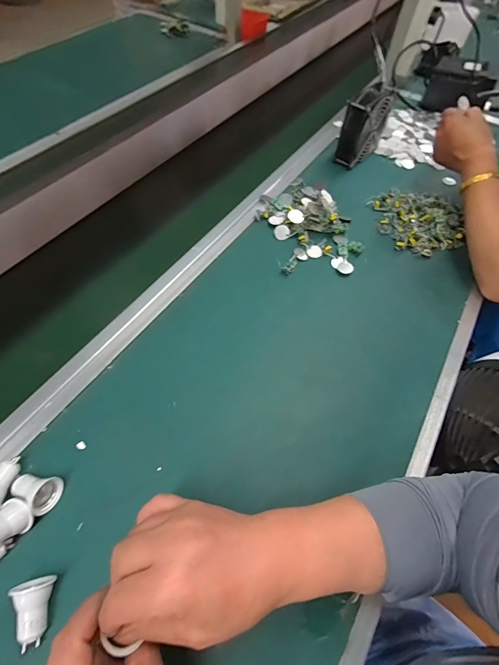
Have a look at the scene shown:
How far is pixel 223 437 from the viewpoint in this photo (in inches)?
15.41

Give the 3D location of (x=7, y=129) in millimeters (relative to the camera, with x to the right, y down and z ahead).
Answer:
(-655, -551, 913)

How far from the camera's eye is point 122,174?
56.7 centimetres

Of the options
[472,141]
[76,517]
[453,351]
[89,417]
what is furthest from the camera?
[472,141]

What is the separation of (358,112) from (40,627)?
0.824 m

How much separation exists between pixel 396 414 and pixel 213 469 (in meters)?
0.230

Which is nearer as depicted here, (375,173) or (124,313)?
(124,313)

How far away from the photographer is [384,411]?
41.8 cm

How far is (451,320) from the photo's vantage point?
0.499 meters

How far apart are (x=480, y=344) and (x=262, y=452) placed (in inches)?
20.67

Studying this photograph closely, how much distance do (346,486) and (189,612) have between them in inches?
8.27

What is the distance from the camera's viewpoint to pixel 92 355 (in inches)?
17.25

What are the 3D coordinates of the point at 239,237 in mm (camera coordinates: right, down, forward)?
(-17, -160, 568)

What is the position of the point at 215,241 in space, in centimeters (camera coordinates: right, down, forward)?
(-5.6, -15.1, 55.8)

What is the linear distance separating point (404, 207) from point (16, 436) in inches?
26.72

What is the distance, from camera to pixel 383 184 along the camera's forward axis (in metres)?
0.680

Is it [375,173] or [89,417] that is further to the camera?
[375,173]

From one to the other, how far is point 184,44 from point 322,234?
968 millimetres

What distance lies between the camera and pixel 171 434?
388 millimetres

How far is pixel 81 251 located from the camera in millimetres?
509

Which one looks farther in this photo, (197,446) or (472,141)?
(472,141)

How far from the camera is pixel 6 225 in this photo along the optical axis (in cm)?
45.9

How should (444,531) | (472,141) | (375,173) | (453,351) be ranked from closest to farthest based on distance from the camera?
(444,531)
(453,351)
(472,141)
(375,173)
